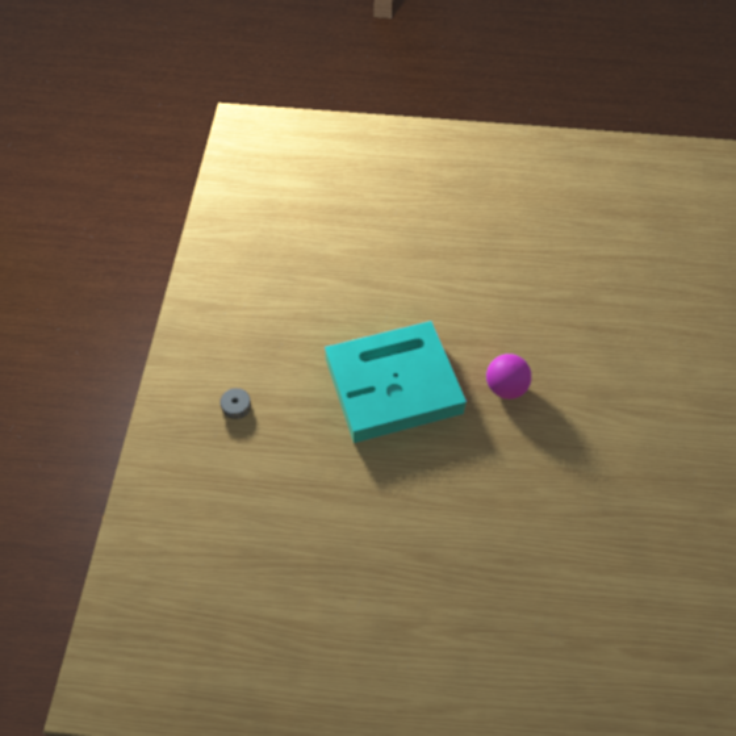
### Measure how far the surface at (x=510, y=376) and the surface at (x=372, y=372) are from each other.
171 millimetres.

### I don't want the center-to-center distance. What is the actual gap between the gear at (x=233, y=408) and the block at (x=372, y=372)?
108 millimetres.

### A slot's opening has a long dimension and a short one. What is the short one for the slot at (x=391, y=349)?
16 millimetres.

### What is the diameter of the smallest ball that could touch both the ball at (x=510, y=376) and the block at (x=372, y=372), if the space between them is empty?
37 millimetres.

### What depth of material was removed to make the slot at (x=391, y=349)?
24 millimetres.

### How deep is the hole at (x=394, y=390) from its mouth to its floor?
4 millimetres.

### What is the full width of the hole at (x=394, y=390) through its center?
21 millimetres.

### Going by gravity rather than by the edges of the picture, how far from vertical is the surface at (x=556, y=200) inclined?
90 degrees.

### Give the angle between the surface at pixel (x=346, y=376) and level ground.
0 degrees.

